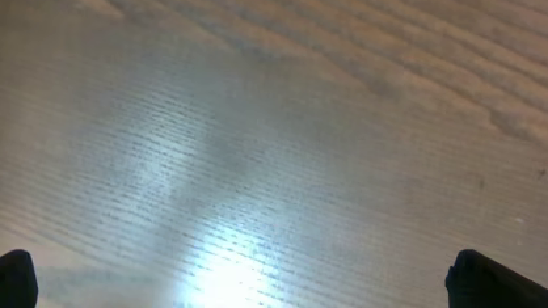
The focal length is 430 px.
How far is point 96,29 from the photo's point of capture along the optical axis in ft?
0.86

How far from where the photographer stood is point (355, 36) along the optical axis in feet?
0.87

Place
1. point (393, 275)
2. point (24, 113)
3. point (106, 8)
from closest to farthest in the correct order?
point (106, 8)
point (24, 113)
point (393, 275)

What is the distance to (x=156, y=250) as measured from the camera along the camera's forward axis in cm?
31.6

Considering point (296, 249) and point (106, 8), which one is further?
point (296, 249)

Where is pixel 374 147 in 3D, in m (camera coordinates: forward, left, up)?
(0.289, -0.066, 0.005)

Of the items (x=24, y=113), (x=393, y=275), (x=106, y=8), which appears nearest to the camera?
(x=106, y=8)

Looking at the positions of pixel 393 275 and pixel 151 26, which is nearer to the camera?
pixel 151 26

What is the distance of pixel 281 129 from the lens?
285 mm

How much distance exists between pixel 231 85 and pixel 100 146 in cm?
10.2

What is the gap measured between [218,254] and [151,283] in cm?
5.9

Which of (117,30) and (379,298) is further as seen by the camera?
(379,298)

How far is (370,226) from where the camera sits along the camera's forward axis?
308mm

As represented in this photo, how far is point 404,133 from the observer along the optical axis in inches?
11.24

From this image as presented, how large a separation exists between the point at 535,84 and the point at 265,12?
0.572ft

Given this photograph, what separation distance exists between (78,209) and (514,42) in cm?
31.2

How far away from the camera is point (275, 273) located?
0.32 metres

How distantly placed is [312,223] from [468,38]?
15.7 cm

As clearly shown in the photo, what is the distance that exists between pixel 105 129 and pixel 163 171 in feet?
0.16

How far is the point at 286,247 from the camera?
1.031ft

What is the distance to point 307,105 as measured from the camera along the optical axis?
27.9 centimetres

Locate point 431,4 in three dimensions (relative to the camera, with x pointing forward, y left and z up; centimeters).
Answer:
(25.9, -9.5, 9.0)

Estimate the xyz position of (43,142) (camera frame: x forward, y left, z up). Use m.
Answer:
(0.288, 0.162, 0.008)
